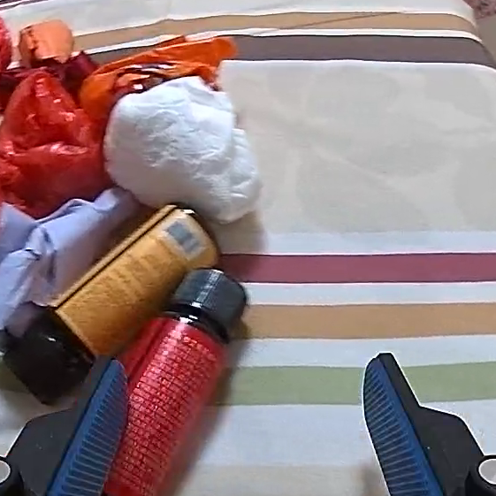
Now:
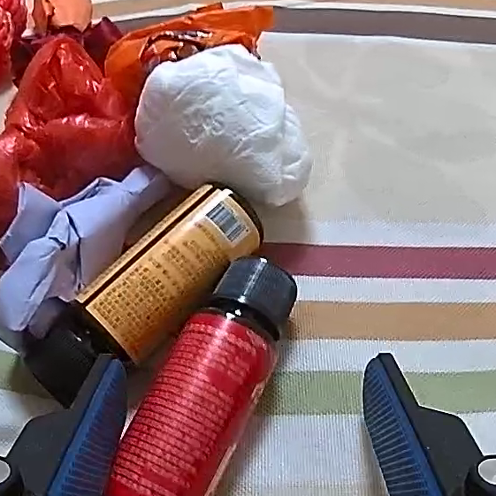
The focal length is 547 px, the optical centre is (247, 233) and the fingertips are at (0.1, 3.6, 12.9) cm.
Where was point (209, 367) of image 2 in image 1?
[167, 365]
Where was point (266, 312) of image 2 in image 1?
[217, 316]
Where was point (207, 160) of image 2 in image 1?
[166, 182]
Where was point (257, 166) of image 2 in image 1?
[209, 187]
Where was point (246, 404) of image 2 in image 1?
[199, 397]
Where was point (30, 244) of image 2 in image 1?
[9, 256]
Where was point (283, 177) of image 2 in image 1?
[232, 195]
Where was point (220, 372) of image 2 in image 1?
[176, 370]
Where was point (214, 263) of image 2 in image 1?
[171, 274]
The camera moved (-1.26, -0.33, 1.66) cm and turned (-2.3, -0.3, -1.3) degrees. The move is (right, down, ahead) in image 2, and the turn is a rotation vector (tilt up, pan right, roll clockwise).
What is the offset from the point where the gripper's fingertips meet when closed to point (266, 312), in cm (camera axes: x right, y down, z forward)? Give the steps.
In image 1: (217, 316)
Lens distortion: small
With the camera's turn undone = (217, 316) rotated by (2.3, 0.3, 1.3) degrees = (218, 293)
Shift in x = 218 - 266 = -48 px
Pixels from centre = 218 - 247 = -29 px
Depth = (focal length · move right - pixels from centre · move ahead) / shift = (547 · (-1.26) - (-29) · 1.66) / (-48) = (-689.22 - (-48.14)) / (-48) = -641.08 / (-48) = 13.4 cm
Right of the camera = (x - centre x) · depth / focal length = (266 - 247) · 13.4 / 547 = 0.5 cm
Down from the camera = (y - centre y) · depth / focal length = (312 - 233) · 13.4 / 547 = 1.9 cm
From the fingertips = (right, down, depth) - fingertips = (0.5, 1.9, 13.4) - (0.1, 3.6, 12.9) = (0.4, -1.7, 0.5) cm
If I closed now, would that point be between the fingertips? maybe
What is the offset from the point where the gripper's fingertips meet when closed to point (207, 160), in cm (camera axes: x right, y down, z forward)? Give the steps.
In image 1: (166, 182)
Lens distortion: small
With the camera's turn undone = (166, 182) rotated by (2.3, 0.3, 1.3) degrees = (170, 158)
Shift in x = 170 - 207 = -37 px
Pixels from centre = 170 - 247 = -77 px
Depth = (focal length · move right - pixels from centre · move ahead) / shift = (547 · (-1.26) - (-77) · 1.66) / (-37) = (-689.22 - (-127.82)) / (-37) = -561.4 / (-37) = 15.2 cm
Right of the camera = (x - centre x) · depth / focal length = (207 - 247) · 15.2 / 547 = -1.1 cm
Down from the camera = (y - centre y) · depth / focal length = (160 - 233) · 15.2 / 547 = -2.0 cm
From the fingertips = (right, down, depth) - fingertips = (-1.1, -2.0, 15.2) - (0.1, 3.6, 12.9) = (-1.2, -5.6, 2.3) cm
If I closed now, would that point be between the fingertips? no
